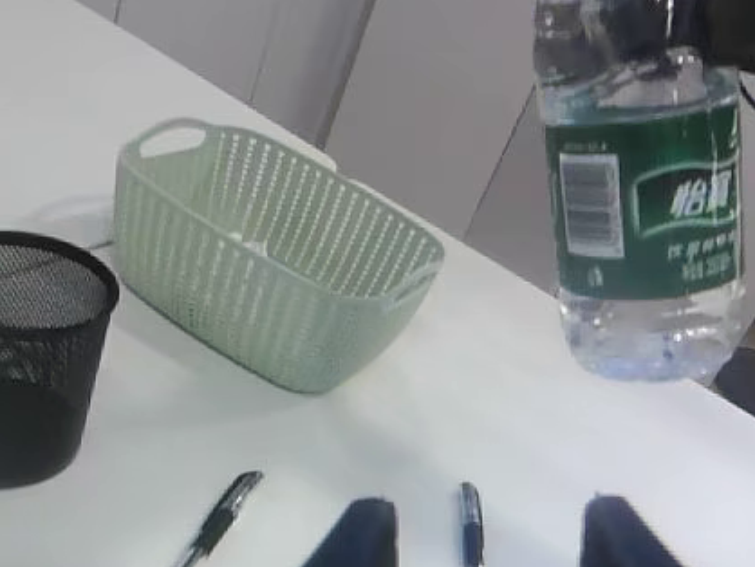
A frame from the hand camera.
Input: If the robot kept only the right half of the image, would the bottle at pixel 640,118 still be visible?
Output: yes
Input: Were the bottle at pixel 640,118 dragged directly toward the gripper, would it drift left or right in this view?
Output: left
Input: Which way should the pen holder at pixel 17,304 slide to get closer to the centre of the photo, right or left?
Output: right
